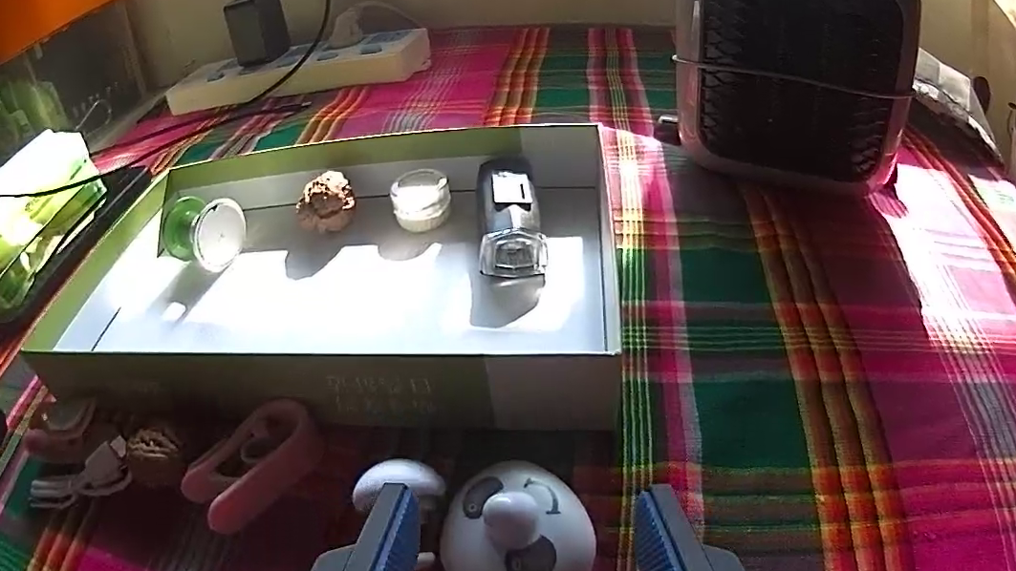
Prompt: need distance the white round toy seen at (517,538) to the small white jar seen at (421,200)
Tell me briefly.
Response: Best guess: 17 cm.

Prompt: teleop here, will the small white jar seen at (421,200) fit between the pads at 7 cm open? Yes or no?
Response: Yes.

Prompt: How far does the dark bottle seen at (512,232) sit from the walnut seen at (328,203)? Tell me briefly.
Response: Close to 9 cm.

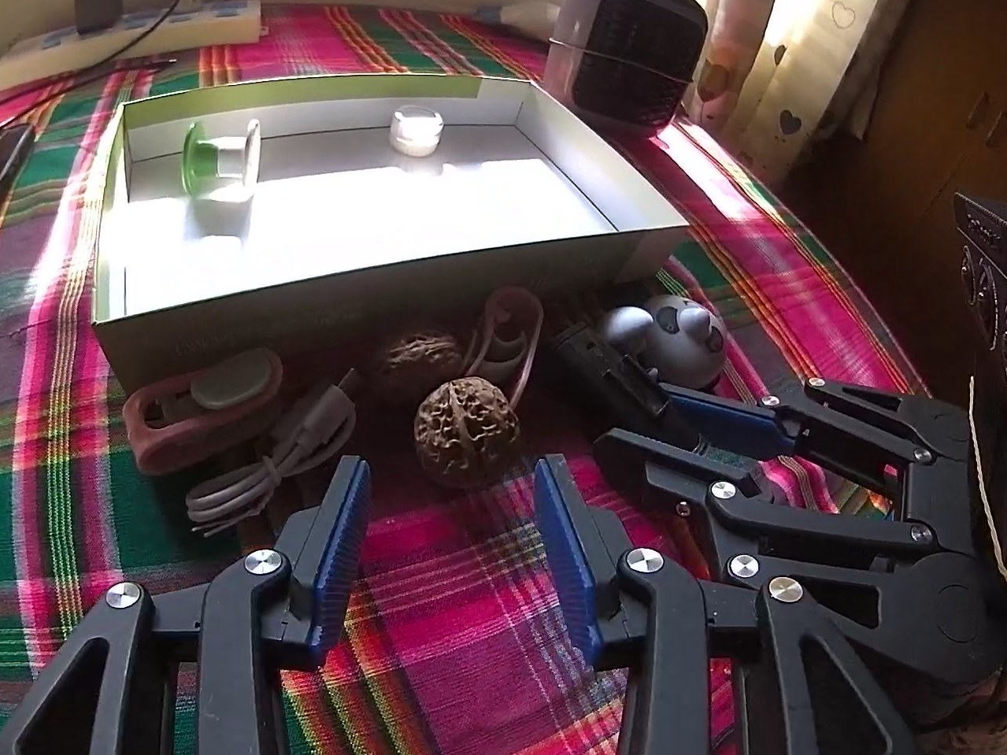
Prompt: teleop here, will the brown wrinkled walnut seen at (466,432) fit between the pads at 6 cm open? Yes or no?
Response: Yes.

